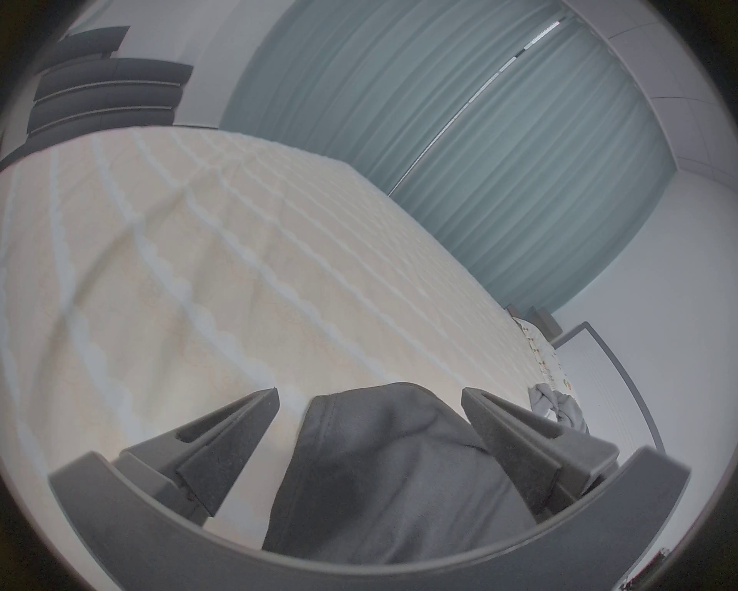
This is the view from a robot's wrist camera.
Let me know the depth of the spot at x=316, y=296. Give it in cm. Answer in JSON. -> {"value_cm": 20.0}
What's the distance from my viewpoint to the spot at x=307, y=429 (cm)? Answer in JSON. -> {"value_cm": 10.5}
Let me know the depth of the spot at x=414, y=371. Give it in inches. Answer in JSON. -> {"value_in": 8.6}
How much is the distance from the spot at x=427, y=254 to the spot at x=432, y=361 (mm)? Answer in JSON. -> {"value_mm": 485}
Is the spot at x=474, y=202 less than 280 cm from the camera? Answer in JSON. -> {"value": true}
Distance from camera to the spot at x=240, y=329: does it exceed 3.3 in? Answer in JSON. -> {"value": true}
